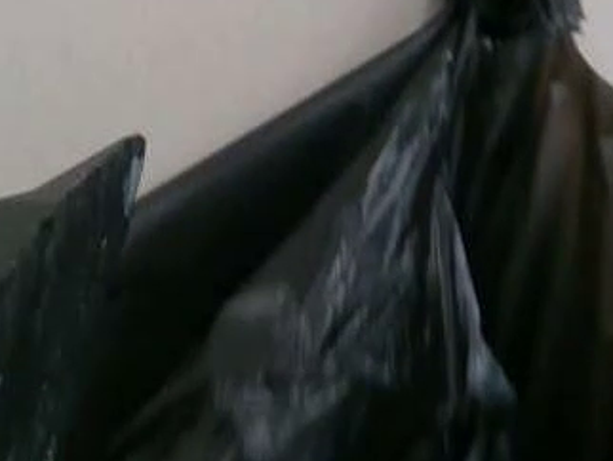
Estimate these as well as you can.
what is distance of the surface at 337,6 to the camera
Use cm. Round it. Depth: 27 centimetres.
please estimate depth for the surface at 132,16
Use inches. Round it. Roughly 9 inches.
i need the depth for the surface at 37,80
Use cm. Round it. Roughly 23 centimetres.
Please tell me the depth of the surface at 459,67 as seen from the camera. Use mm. Roughly 246 millimetres.
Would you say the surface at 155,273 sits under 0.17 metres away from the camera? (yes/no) no
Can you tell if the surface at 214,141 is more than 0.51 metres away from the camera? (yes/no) no
